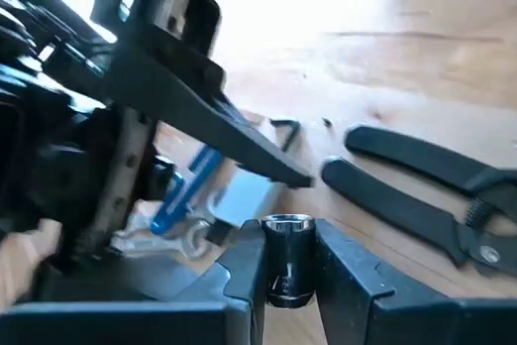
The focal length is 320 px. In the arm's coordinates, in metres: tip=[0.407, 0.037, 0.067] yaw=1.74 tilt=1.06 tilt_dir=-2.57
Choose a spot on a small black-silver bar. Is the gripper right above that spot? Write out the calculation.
Small black-silver bar: pixel (285, 260)
Where the gripper would land: (290, 233)
Gap right in the image ≈ 0.004 m
Gap up in the image ≈ -0.013 m
Image right, in the arm's axes = (cos(yaw), sin(yaw)) = (cos(1.74), sin(1.74)) = (-0.168, 0.986)
Image up, in the arm's axes = (-sin(yaw), cos(yaw)) = (-0.986, -0.168)
Move = gap right × image right + gap up × image up = 0.004 × (-0.168, 0.986) + (-0.013) × (-0.986, -0.168) = (0.012, 0.006) m
Goal = tip + move = (0.407, 0.037) + (0.012, 0.006) = (0.419, 0.043) m
Length of the move = √(0.012² + 0.006²) = 0.013 m
Lined up (within 0.02 m)? 0.013 < 0.02, so yes
